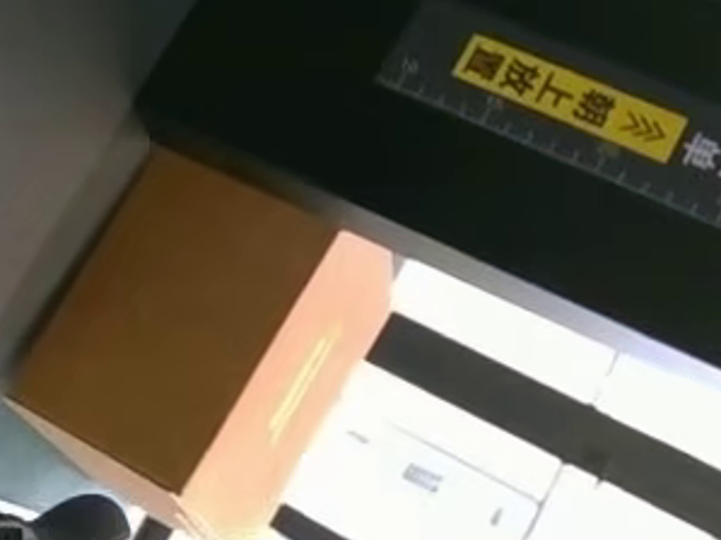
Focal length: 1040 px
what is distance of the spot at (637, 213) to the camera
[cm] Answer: roughly 41.7 centimeters
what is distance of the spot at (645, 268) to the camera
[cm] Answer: roughly 41.0 centimeters
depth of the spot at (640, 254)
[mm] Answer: roughly 412 millimeters
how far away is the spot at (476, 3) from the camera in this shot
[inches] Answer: roughly 17.7 inches
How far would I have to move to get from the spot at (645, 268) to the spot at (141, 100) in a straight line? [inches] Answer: roughly 8.7 inches
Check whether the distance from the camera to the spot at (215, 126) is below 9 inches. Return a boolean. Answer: false
